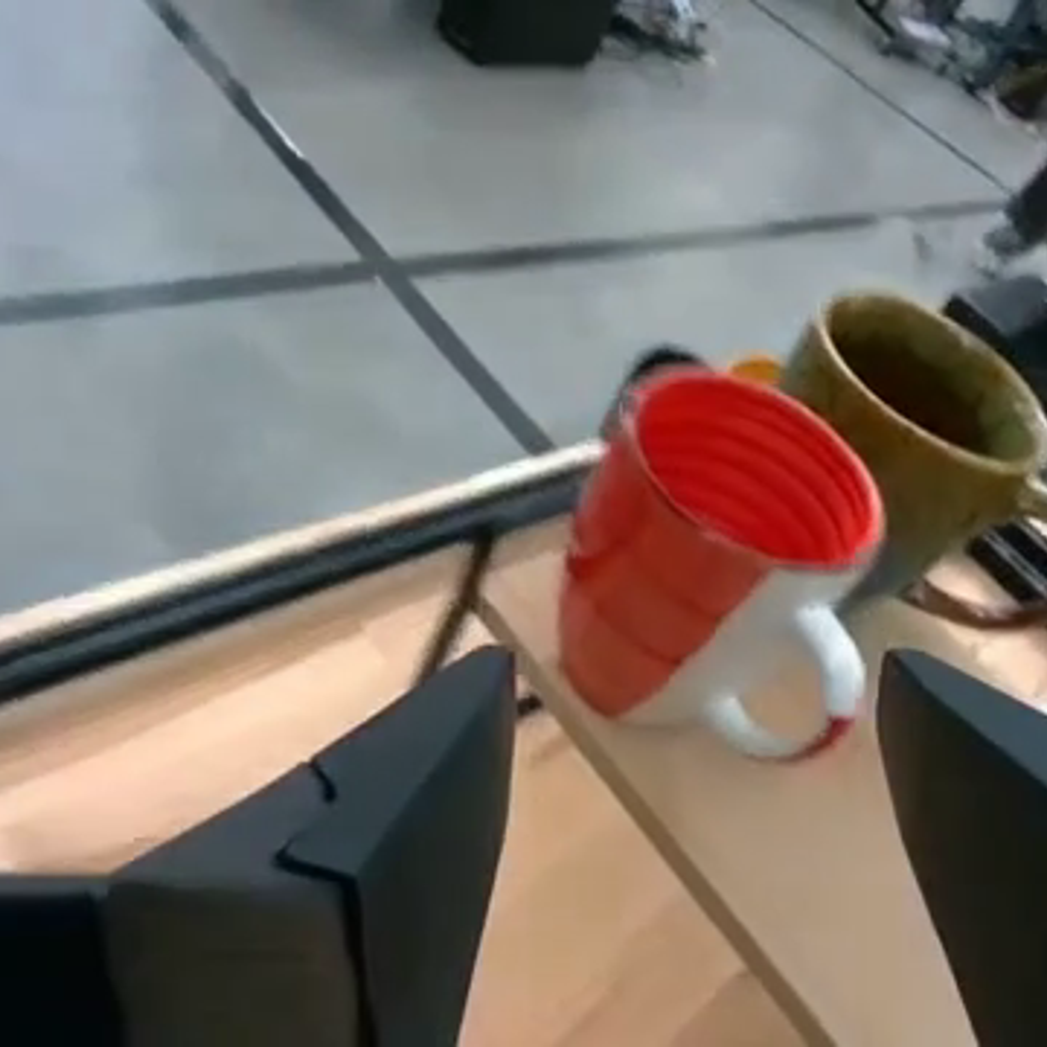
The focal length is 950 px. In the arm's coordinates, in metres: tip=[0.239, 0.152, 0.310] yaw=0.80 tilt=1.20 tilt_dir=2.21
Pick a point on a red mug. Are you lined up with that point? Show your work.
Red mug: pixel (713, 554)
Spot straight below the gripper: below the picture
Gap right in the picture ~ 0.045 m
Gap up in the picture ~ 0.116 m
Picture right, in the arm's axes = (cos(yaw), sin(yaw)) = (cos(0.80), sin(0.80)) = (0.697, 0.717)
Picture up, in the arm's axes = (-sin(yaw), cos(yaw)) = (-0.717, 0.697)
Move = gap right * picture right + gap up * picture up = 0.045 * (0.697, 0.717) + 0.116 * (-0.717, 0.697) = (-0.052, 0.113) m
Target = tip + move = (0.239, 0.152) + (-0.052, 0.113) = (0.187, 0.265) m
Length of the move = sqrt((-0.052)**2 + 0.113**2) = 0.124 m
Lined up (within 0.02 m)? 0.124 >= 0.02, so no
